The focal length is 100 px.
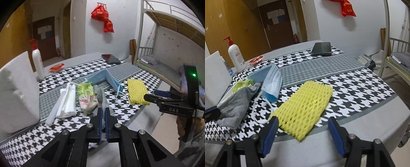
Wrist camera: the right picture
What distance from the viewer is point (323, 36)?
1.24 m

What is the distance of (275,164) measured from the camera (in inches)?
3.55

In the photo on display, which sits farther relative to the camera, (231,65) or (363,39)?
(363,39)

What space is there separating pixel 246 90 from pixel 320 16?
132.0 cm

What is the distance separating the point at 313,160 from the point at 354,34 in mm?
1676

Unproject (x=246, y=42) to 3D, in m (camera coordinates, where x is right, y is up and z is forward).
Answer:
(-1.206, 0.877, 1.501)

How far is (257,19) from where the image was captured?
7.509ft

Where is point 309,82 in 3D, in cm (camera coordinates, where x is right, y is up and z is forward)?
(0.4, 0.1, 20.0)

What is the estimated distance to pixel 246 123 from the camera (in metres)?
0.15

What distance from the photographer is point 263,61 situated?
41.8 cm

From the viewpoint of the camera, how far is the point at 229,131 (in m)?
0.14

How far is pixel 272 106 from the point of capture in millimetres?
178

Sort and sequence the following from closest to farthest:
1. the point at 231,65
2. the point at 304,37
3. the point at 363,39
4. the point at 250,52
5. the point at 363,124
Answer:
the point at 363,124 < the point at 231,65 < the point at 363,39 < the point at 250,52 < the point at 304,37

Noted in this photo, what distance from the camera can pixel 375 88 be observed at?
175 millimetres

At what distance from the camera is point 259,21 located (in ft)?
8.30

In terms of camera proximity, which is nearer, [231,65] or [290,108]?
[290,108]

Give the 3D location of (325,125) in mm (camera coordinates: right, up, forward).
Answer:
(27, -63, 132)

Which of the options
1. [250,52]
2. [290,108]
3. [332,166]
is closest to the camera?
[332,166]

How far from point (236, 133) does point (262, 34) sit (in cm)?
341.0

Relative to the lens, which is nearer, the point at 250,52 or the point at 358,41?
the point at 358,41

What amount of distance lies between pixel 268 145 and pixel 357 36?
5.722 feet

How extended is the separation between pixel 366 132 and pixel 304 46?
455mm

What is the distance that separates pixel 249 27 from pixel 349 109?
8.218 feet
